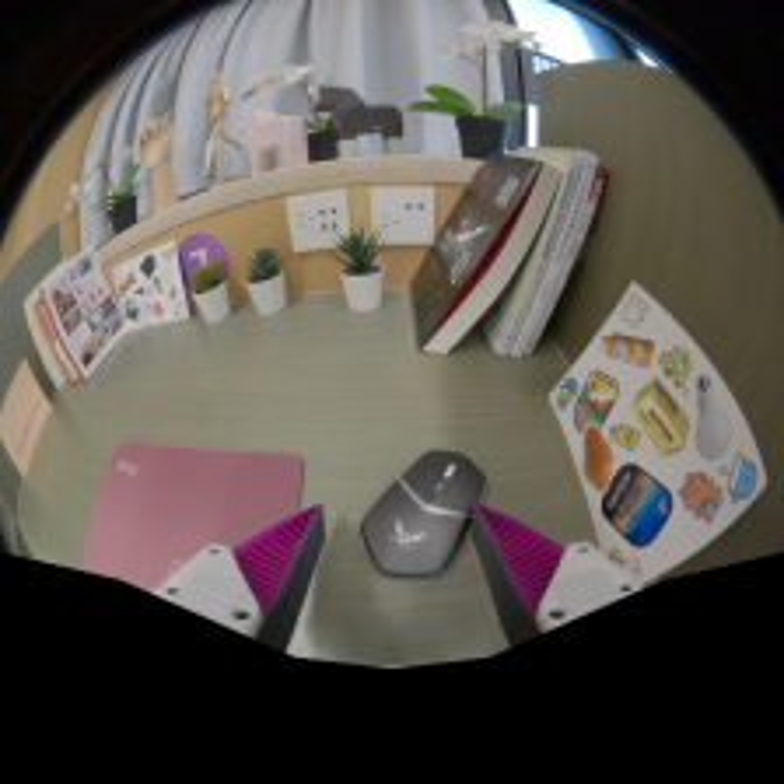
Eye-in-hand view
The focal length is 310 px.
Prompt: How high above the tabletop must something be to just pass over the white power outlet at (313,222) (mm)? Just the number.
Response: 152

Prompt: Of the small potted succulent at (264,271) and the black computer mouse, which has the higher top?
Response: small potted succulent

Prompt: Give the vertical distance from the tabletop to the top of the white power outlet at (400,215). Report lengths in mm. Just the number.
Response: 150

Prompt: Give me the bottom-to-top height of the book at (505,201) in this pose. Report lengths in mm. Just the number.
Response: 212

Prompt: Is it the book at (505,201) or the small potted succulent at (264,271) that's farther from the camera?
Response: small potted succulent

